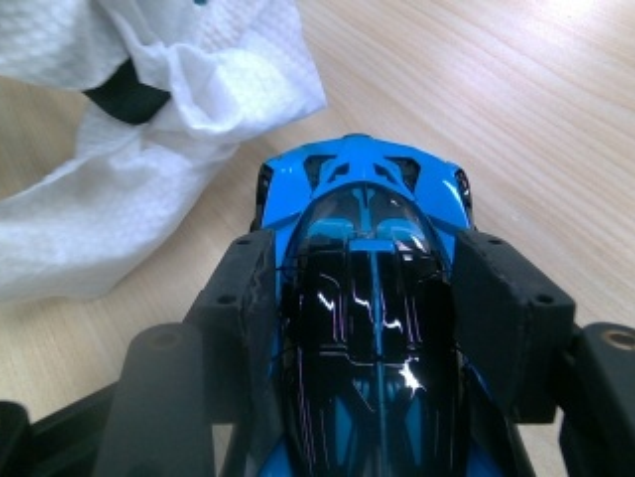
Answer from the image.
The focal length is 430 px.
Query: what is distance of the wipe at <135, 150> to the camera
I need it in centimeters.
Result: Somewhere near 13.1 cm.
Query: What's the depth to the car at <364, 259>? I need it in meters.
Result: Its depth is about 0.104 m.
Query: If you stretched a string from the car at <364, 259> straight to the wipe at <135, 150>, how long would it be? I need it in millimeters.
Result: Approximately 78 mm.
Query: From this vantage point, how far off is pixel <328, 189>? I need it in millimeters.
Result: The camera is 134 mm from pixel <328, 189>.
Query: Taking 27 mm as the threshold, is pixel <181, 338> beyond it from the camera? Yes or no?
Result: Yes.
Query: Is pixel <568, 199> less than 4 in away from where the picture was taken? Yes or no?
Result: No.
